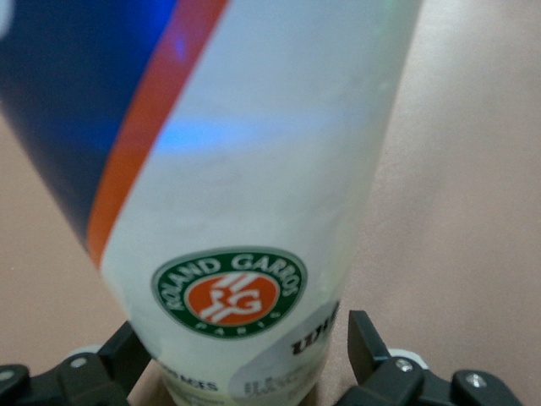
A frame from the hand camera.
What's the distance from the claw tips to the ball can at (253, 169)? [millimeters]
128 mm
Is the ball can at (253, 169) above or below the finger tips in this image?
above
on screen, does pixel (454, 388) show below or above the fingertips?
below
